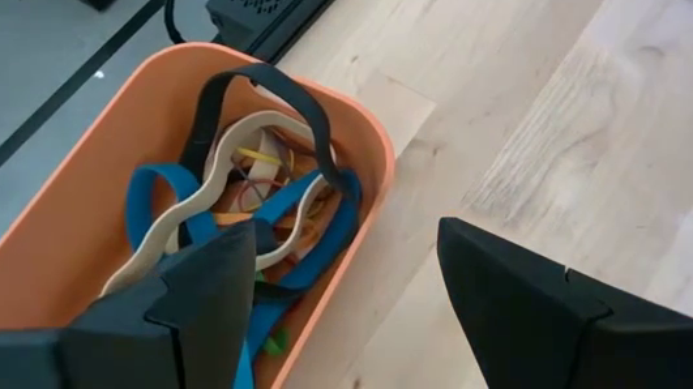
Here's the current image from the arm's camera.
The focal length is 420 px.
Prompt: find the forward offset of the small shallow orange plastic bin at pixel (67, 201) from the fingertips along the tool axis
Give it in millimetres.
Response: 99 mm

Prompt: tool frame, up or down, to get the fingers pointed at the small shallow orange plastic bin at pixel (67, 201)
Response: down

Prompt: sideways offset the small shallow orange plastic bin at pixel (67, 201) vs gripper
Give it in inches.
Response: left by 5.2 in

